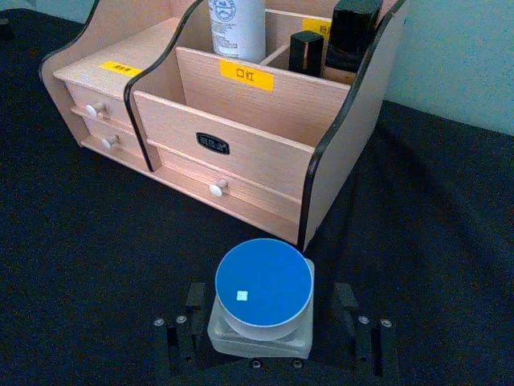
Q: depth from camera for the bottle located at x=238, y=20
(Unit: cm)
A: 23.7 centimetres
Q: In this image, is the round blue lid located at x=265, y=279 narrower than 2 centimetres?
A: nope
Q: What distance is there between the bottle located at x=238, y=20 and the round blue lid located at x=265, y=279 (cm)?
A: 18.9 centimetres
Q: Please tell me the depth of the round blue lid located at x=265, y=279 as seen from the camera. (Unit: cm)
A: 17.3 centimetres
